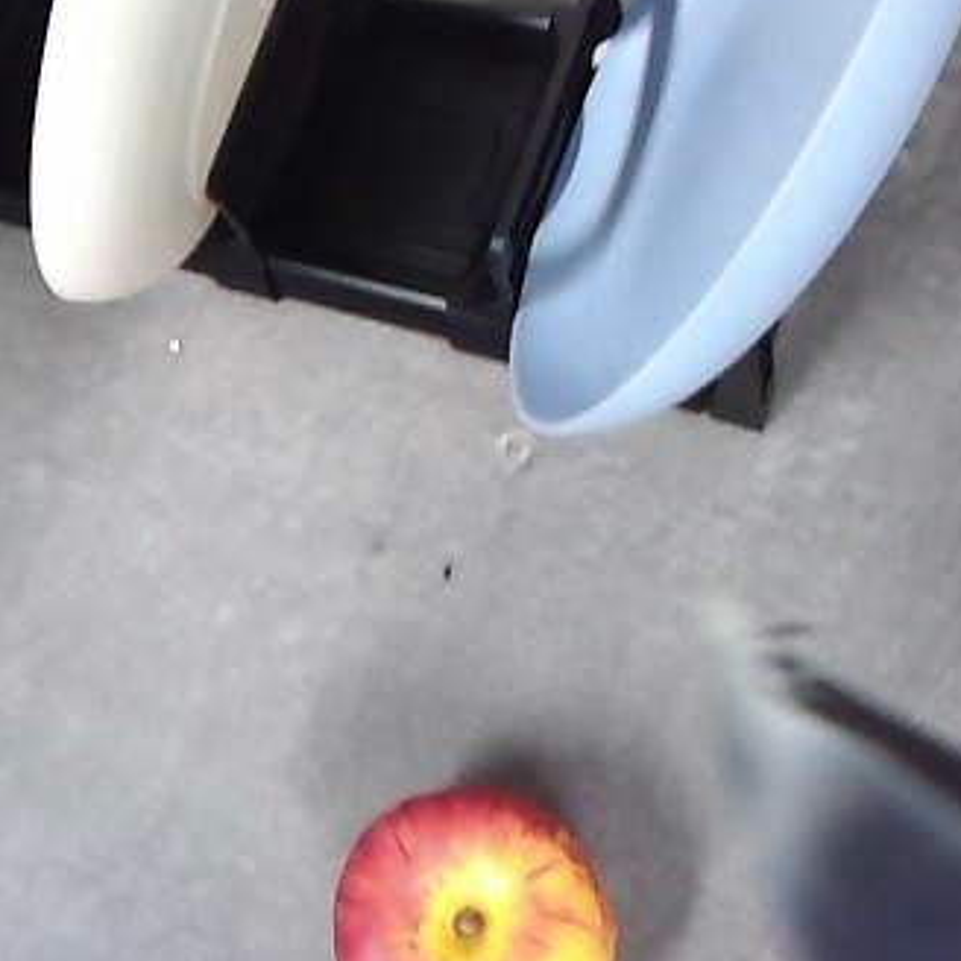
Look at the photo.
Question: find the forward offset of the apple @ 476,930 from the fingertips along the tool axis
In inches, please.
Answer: approximately 5.5 in

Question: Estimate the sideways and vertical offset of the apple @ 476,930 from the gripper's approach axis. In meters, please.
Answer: right by 0.043 m / down by 0.164 m

